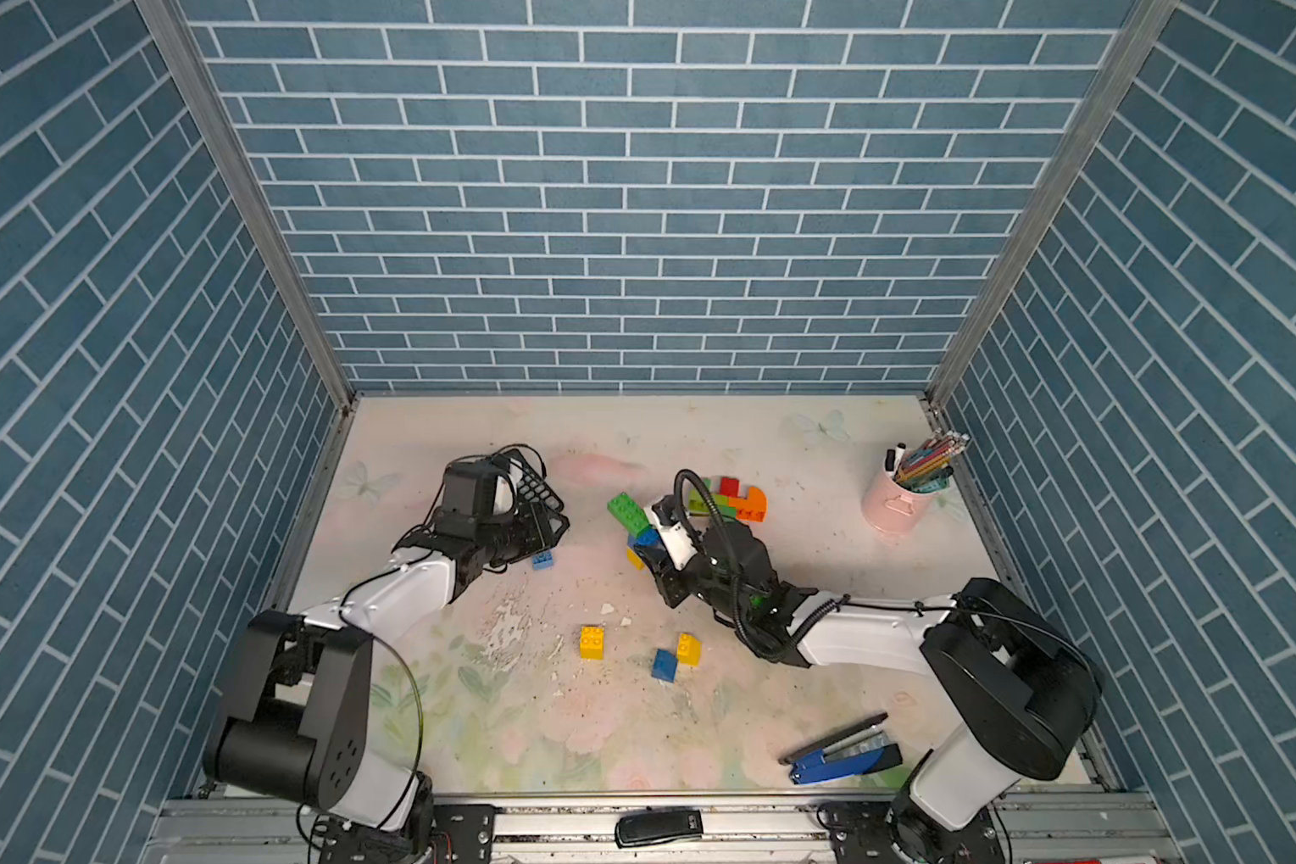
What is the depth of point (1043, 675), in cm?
48.5
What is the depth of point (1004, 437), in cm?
107.1
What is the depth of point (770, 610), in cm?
69.9
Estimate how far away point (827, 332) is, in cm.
116.2
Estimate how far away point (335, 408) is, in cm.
126.4
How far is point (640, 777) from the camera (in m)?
0.803
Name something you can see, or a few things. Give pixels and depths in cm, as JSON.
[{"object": "blue lego brick", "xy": [665, 665], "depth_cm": 87.3}, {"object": "yellow lego brick", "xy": [689, 652], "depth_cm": 89.1}, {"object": "black usb dongle", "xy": [669, 823], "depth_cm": 73.3}, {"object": "blue black stapler", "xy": [842, 755], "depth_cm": 79.6}, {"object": "coloured pencils bundle", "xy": [926, 469], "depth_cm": 96.8}, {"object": "yellow lego brick", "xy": [591, 645], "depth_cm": 87.6}]
